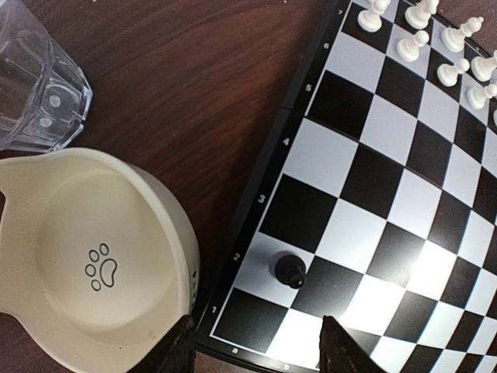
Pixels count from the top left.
Measured in the wrist cam image, the black pawn at (x=289, y=270)'s vertical distance from the end effector's aim line is 3mm up.
The remaining forward travel before the fingers are even with the black pawn at (x=289, y=270) is 32mm.
The TCP must translate sideways to align with the black pawn at (x=289, y=270), by 15mm to the right.
